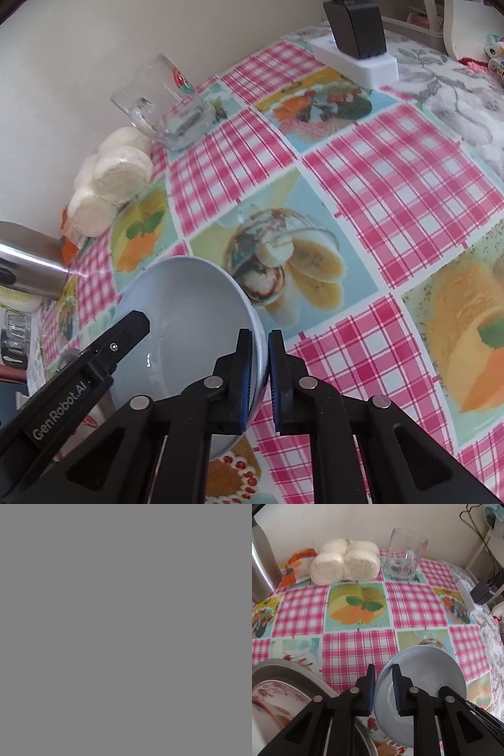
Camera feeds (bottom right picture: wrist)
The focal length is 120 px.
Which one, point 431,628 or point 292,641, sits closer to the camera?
point 292,641

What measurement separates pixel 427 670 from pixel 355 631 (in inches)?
4.98

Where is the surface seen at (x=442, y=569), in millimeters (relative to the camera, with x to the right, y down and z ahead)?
(215, -212, 324)

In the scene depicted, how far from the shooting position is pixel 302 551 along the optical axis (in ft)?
0.771

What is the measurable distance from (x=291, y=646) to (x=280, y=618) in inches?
2.97

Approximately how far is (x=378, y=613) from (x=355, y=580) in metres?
0.097

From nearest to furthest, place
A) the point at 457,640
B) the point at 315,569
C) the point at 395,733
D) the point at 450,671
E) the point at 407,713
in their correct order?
1. the point at 407,713
2. the point at 395,733
3. the point at 450,671
4. the point at 315,569
5. the point at 457,640

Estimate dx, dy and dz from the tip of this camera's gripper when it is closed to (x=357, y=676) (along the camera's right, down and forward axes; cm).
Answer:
(-3.4, 2.5, 3.6)

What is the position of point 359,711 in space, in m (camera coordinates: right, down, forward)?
(-0.012, 0.051, 0.061)

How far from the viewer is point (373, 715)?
0.139 m

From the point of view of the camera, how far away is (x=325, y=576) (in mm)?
206

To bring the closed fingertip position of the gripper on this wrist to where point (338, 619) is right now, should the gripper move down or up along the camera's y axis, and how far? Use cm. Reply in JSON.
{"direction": "up", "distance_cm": 6.1}

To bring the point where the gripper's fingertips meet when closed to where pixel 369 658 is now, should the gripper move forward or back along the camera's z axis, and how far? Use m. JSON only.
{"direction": "forward", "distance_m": 0.050}

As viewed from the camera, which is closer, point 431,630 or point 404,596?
point 431,630

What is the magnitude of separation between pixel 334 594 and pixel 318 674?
15.3cm

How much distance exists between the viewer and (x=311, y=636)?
18.1cm

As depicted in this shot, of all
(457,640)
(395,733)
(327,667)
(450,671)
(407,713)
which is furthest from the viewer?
(457,640)

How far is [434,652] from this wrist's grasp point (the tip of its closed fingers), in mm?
65

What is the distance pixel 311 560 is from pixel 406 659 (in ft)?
1.076

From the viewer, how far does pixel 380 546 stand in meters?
0.356

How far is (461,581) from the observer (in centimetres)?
27.8

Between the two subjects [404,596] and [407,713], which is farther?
[404,596]

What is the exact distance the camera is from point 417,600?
0.238 metres

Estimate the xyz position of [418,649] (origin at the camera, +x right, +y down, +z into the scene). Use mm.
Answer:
(46, 22, 129)

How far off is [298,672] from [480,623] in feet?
1.356

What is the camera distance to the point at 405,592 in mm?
245

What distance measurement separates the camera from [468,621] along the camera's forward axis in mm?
240
